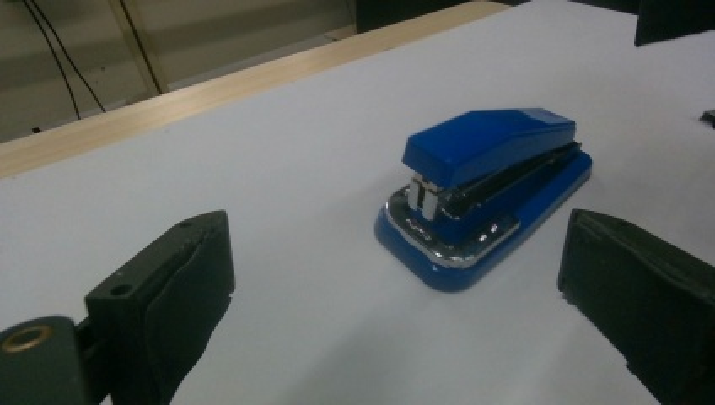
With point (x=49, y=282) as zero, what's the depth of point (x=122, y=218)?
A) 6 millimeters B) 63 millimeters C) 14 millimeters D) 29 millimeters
D) 29 millimeters
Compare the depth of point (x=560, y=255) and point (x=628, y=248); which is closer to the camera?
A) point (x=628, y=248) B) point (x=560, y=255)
A) point (x=628, y=248)
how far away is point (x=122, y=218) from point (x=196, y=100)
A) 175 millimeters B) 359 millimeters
A) 175 millimeters
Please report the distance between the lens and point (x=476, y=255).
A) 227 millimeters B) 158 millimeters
B) 158 millimeters
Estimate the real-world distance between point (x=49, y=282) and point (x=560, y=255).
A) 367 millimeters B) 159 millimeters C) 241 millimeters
C) 241 millimeters
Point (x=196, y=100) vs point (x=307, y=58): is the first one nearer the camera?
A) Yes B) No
A) Yes
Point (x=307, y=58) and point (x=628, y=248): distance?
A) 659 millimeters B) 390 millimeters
B) 390 millimeters
